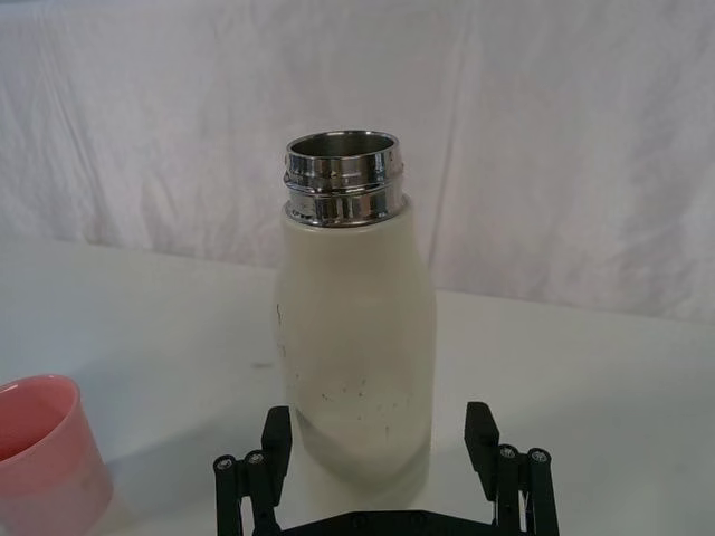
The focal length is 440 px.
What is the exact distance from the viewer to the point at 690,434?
300 mm

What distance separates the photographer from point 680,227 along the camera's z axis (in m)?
0.429

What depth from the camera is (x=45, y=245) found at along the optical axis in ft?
2.144

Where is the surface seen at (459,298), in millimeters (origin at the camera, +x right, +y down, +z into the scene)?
(104, 25, 464)

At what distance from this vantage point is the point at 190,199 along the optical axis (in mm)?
617

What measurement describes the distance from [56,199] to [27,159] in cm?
7.0

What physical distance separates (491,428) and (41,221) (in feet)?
2.761

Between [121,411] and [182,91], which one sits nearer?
[121,411]

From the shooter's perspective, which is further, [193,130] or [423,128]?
[193,130]

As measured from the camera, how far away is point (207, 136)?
0.560 meters

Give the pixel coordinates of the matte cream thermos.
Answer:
[355,334]

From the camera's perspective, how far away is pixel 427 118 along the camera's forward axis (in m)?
0.456

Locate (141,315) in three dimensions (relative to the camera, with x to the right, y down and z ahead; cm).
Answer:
(-23.7, 4.4, 47.2)

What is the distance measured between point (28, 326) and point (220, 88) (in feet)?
1.115

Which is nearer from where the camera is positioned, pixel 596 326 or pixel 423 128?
pixel 596 326

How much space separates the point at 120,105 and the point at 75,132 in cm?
10.4

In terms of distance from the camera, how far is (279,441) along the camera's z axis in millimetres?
158

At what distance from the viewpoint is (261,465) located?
0.150 meters
